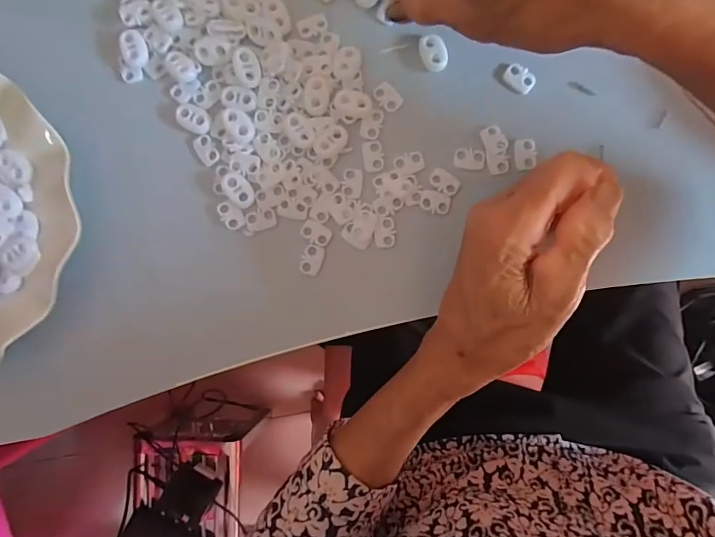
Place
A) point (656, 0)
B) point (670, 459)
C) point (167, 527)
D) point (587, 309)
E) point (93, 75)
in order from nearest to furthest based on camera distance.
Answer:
1. point (656, 0)
2. point (93, 75)
3. point (670, 459)
4. point (587, 309)
5. point (167, 527)

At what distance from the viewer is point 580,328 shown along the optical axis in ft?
1.590

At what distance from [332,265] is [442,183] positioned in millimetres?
82

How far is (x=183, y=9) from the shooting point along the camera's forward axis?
0.268m

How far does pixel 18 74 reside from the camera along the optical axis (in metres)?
0.254

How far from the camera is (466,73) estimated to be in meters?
0.265

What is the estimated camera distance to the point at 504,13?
0.627 feet

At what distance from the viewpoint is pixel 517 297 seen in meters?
0.195

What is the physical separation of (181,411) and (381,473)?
2.876 ft

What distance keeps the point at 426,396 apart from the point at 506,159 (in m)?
0.146

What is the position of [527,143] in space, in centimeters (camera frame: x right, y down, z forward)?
(10.1, -7.3, 26.0)

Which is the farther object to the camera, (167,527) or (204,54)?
(167,527)

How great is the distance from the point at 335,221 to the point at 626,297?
36.8 cm

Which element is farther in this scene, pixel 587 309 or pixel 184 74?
pixel 587 309

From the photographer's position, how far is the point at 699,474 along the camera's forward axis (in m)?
0.378

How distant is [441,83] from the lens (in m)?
0.265

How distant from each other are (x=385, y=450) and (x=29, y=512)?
1.604 m

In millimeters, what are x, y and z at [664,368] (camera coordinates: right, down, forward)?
(322, 105, 444)

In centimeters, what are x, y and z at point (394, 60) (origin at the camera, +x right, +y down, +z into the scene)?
(2.3, -12.4, 26.8)

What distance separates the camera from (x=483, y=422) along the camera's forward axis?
491 mm

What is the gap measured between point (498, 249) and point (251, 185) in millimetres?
150

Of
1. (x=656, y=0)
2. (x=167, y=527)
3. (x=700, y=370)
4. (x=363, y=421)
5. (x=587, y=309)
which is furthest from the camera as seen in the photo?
(x=167, y=527)

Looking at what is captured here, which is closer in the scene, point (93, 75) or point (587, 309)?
point (93, 75)
